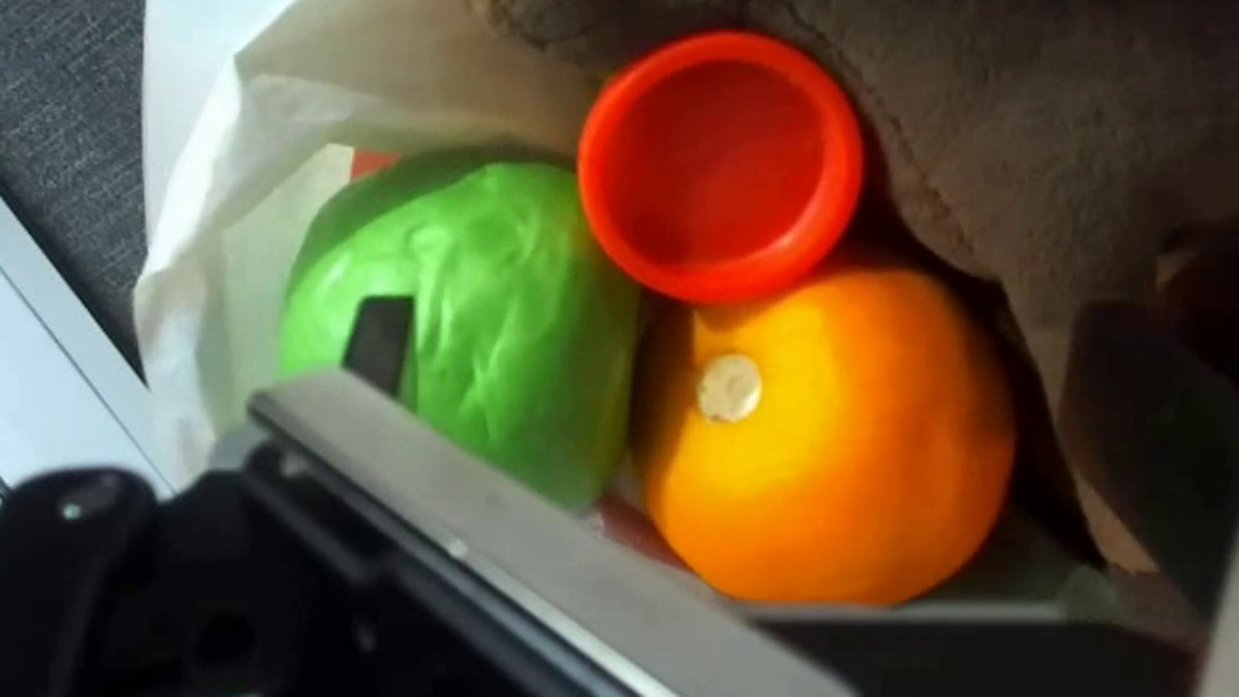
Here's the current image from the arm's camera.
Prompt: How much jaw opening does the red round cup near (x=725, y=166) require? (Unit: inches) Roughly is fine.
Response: It measures about 2 inches.

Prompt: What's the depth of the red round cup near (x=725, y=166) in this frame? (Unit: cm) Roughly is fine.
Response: The camera is 22 centimetres from the red round cup near (x=725, y=166).

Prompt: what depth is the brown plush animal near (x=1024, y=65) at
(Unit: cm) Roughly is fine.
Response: Roughly 20 centimetres from the viewpoint.

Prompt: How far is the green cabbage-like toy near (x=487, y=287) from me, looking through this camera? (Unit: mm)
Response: That's 222 millimetres.

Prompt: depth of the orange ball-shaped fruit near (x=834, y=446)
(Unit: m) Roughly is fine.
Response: 0.22 metres from the camera.

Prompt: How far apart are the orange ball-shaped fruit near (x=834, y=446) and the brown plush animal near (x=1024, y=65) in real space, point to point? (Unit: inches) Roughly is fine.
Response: About 3 inches apart.

